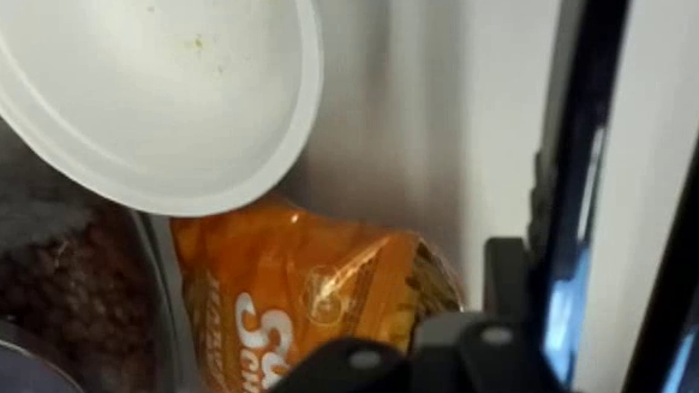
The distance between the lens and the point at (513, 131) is thirty-two centimetres.
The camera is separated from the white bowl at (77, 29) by thirty-seven centimetres.
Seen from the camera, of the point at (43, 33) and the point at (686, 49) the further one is the point at (43, 33).
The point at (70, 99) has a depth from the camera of thirty-six centimetres.
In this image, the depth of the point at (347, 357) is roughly twelve centimetres.
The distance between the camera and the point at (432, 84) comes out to thirty-three centimetres.
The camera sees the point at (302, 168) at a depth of thirty-eight centimetres.
